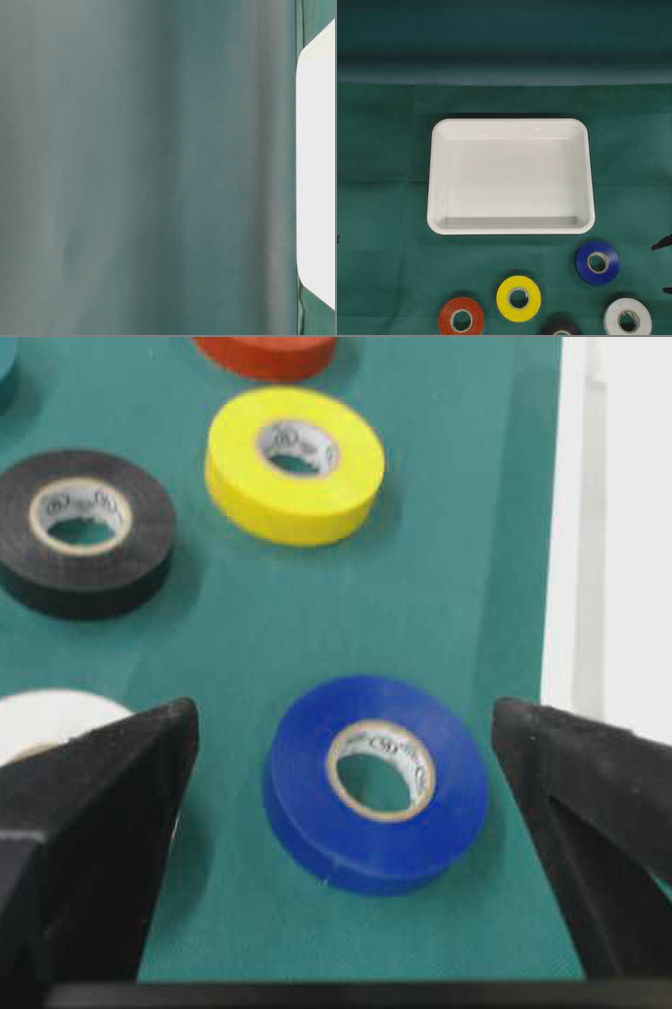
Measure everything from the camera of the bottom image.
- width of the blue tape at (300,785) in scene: 7.6 centimetres
